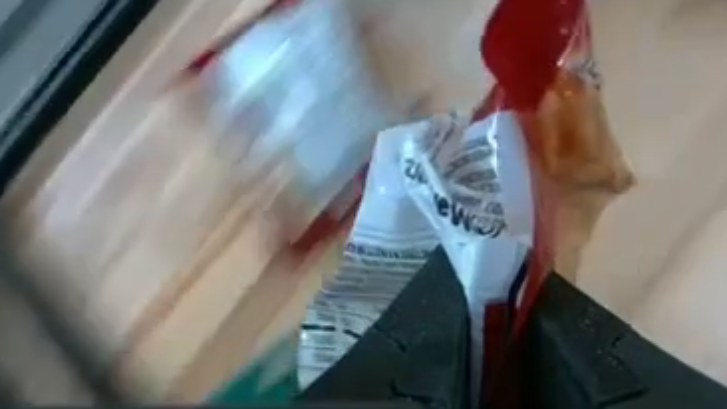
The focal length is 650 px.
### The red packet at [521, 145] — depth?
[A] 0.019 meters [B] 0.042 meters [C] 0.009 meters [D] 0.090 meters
D

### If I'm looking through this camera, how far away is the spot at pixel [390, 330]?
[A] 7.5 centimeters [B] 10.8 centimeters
A

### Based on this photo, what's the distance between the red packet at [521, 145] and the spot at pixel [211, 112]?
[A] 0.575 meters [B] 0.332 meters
B

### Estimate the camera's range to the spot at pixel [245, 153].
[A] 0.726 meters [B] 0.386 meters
B

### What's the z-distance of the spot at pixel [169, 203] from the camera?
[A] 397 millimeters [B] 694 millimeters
A

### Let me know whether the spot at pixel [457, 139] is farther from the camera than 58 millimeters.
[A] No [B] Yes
B

